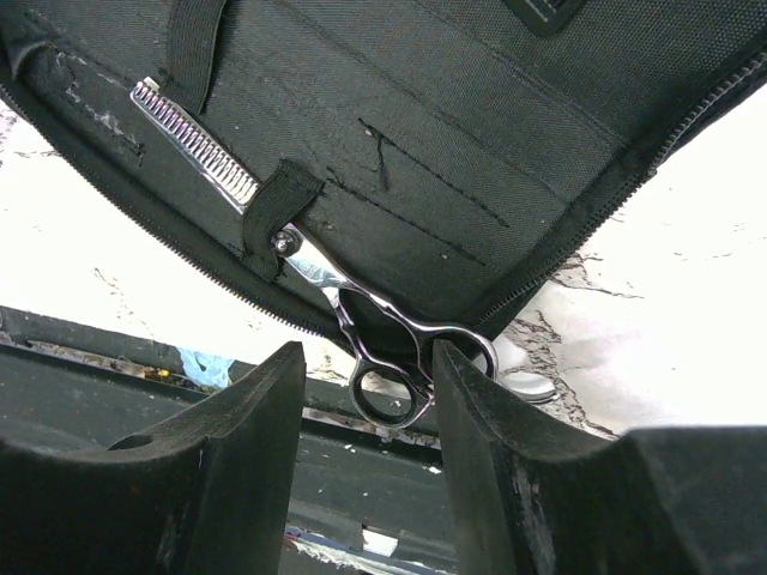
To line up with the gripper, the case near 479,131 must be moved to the left in this image.
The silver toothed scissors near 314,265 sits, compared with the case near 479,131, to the left in the photo.
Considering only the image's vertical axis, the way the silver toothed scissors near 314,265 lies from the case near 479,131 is down.
